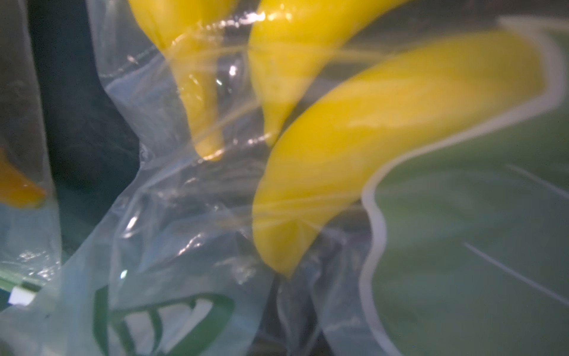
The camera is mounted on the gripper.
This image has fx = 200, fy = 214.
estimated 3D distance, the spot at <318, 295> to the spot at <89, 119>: 14.9 cm
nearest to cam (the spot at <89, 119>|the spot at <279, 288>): the spot at <279, 288>
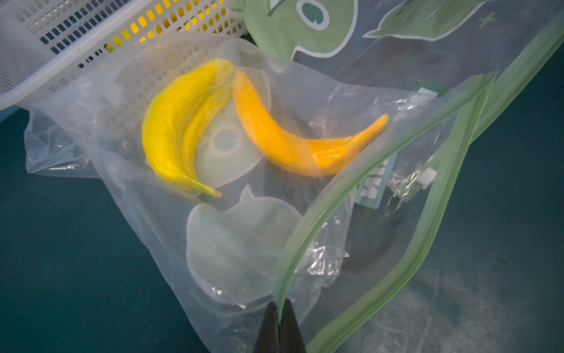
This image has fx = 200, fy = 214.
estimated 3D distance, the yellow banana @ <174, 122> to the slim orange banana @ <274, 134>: 9.6 cm
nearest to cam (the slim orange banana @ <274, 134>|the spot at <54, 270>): the slim orange banana @ <274, 134>
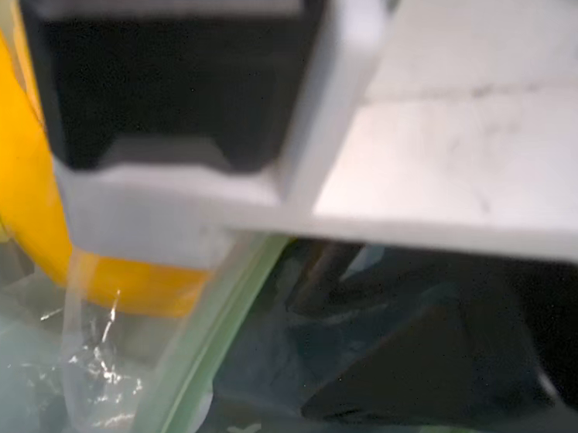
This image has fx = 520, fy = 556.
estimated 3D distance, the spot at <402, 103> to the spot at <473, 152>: 0.9 cm
